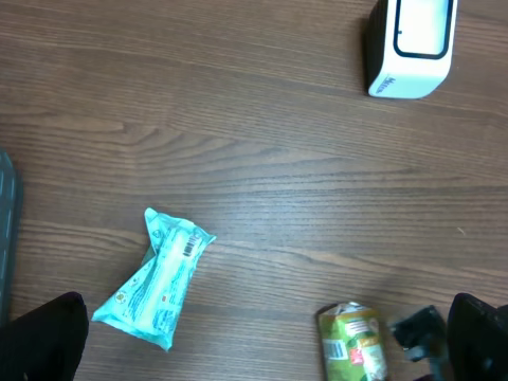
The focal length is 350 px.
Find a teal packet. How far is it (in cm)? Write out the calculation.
Position in the image: (141, 310)
Edges: (131, 333), (178, 218)
Size in pixels = √((178 - 131)² + (333 - 218)²) = 124 px
Physical size ≈ 12.3 cm
Distance = focal length · physical size / size in pixels = 350 · 12.3 / 124 = 34.7 cm
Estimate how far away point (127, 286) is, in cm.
33.9
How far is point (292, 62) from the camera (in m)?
0.450
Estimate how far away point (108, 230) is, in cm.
37.5
